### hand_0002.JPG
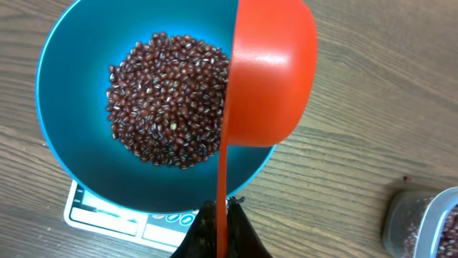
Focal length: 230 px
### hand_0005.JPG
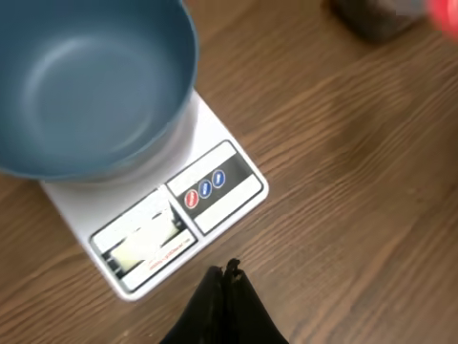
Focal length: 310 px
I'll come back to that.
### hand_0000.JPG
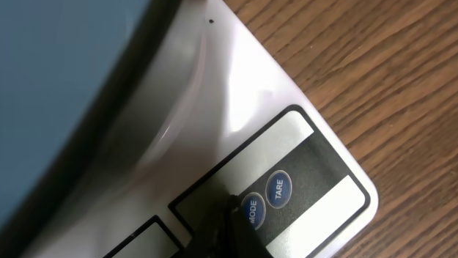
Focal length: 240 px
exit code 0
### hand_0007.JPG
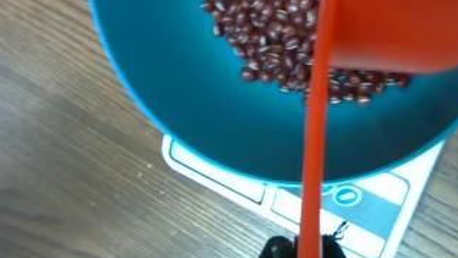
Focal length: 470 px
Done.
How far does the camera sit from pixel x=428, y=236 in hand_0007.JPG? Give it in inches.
9.7

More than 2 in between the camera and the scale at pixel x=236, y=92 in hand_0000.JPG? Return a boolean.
True

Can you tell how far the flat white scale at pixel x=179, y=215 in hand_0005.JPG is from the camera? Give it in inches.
10.0

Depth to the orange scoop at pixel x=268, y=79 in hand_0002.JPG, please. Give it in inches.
3.7

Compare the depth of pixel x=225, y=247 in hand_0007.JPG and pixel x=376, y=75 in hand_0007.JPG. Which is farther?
pixel x=225, y=247 in hand_0007.JPG

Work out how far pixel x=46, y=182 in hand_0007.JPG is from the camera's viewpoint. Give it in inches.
15.1

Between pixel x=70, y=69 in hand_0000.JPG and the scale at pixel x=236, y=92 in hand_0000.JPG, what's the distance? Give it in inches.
3.0

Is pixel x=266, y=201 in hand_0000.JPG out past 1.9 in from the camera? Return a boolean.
True

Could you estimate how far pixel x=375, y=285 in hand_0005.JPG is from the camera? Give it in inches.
10.7

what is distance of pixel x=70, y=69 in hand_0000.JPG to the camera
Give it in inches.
4.2

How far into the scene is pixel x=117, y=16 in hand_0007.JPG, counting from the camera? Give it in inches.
7.9

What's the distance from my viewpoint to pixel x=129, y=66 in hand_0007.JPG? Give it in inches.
7.7

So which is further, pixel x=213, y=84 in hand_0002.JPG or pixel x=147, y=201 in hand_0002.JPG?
pixel x=213, y=84 in hand_0002.JPG

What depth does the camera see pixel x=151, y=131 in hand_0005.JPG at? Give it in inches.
9.7

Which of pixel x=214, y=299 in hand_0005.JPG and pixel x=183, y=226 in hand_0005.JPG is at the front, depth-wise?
pixel x=214, y=299 in hand_0005.JPG

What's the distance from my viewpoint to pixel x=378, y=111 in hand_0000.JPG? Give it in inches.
4.8

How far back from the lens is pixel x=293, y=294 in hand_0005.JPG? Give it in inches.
10.4

